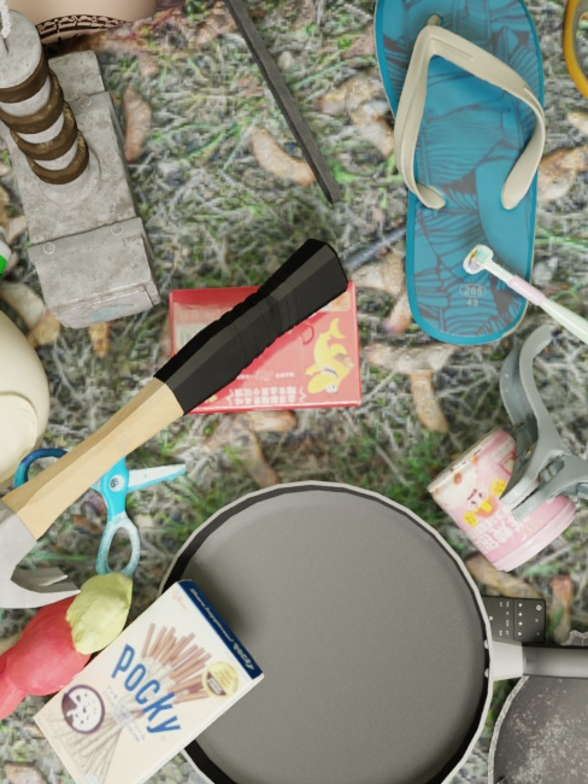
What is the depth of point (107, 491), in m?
0.754
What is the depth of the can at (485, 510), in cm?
73.7
